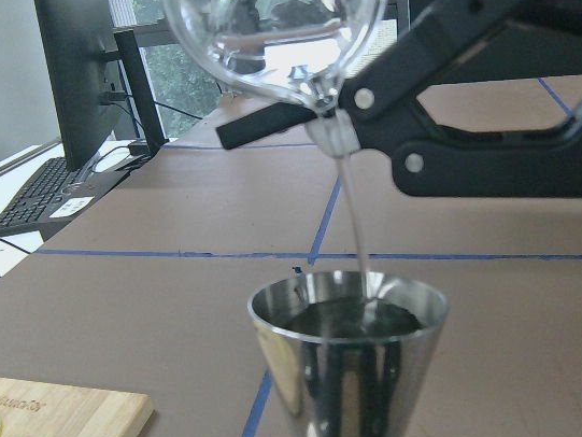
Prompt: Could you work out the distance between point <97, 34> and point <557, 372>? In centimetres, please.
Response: roughly 103.7 cm

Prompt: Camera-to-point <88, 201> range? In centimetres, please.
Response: roughly 93.3 cm

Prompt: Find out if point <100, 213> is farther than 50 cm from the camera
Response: yes

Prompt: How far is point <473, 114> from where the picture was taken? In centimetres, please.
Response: roughly 99.7 cm

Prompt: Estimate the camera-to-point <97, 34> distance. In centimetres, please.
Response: roughly 105.4 cm

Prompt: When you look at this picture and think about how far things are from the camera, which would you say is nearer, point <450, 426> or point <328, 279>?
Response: point <328, 279>

